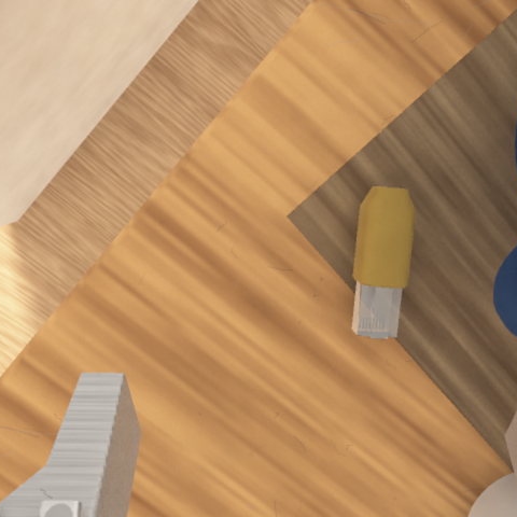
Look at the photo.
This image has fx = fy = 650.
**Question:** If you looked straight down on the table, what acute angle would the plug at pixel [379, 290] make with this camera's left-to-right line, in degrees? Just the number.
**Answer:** 85

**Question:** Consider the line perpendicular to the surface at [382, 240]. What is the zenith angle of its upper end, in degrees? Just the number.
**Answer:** 2

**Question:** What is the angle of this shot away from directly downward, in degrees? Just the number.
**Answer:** 10

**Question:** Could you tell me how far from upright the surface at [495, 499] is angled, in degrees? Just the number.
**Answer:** 8

